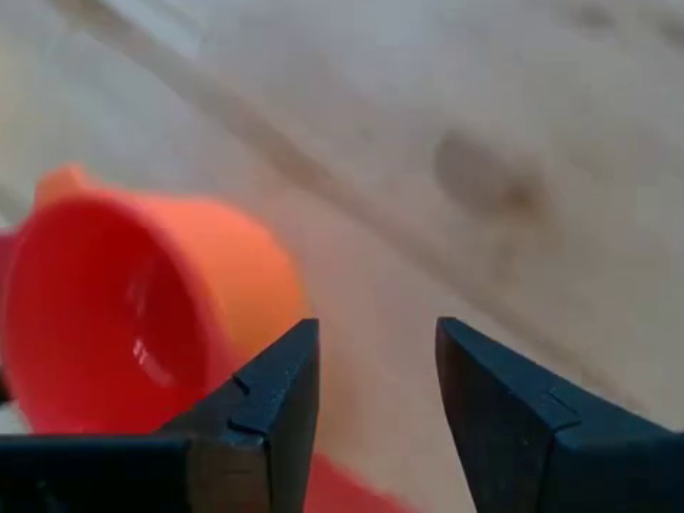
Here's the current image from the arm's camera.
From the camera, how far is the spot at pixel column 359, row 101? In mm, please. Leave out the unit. 144
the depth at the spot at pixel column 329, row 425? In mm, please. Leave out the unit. 161
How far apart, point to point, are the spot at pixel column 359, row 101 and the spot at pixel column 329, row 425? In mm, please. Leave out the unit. 109
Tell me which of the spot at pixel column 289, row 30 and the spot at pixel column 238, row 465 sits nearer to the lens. spot at pixel column 238, row 465
